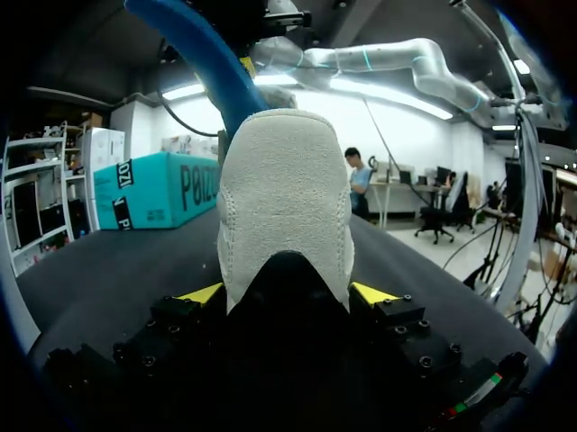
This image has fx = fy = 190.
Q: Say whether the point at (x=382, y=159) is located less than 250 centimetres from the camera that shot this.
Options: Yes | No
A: No
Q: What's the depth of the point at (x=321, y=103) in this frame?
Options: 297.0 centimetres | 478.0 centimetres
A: 297.0 centimetres
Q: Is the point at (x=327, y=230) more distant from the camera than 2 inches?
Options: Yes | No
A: Yes
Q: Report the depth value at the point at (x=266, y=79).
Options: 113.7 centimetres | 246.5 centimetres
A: 246.5 centimetres
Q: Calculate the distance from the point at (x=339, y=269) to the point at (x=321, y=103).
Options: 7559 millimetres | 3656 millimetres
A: 3656 millimetres
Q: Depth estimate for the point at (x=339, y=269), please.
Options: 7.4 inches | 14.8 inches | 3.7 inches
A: 3.7 inches
